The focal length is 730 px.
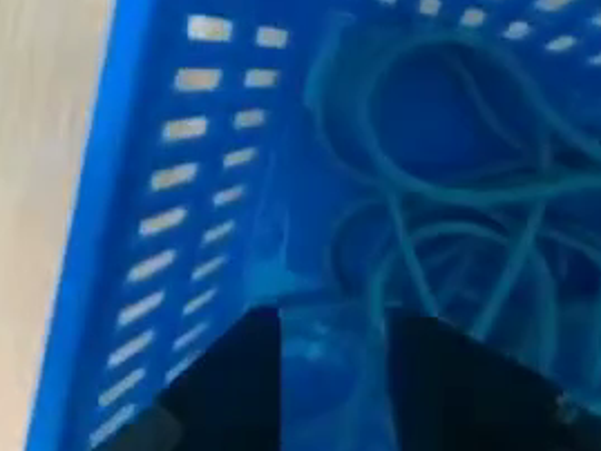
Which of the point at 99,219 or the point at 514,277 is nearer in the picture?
the point at 99,219

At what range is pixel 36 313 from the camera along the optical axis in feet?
0.51

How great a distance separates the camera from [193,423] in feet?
0.23

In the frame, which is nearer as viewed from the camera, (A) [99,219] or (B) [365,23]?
(A) [99,219]

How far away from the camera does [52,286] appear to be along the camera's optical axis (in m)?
0.15

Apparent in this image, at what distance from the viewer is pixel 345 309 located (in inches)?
5.51

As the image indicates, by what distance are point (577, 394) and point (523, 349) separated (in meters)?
0.01

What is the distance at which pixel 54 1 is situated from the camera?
13.7 cm

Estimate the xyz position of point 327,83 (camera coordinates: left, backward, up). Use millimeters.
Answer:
(-5, -130, 25)

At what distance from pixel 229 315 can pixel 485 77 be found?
0.07 metres

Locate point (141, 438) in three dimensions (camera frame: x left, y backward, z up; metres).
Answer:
(0.015, -0.066, -0.020)

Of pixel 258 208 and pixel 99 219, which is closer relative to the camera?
pixel 99 219

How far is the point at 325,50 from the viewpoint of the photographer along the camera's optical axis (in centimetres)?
12.9

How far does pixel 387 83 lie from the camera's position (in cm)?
13.0

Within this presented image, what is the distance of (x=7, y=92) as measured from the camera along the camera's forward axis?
0.14 meters

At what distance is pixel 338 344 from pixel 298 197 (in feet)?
0.10

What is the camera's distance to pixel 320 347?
0.467 feet

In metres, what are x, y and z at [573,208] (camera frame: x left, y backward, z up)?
(-0.048, -0.130, 0.003)

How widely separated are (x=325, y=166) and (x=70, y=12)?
0.06 meters
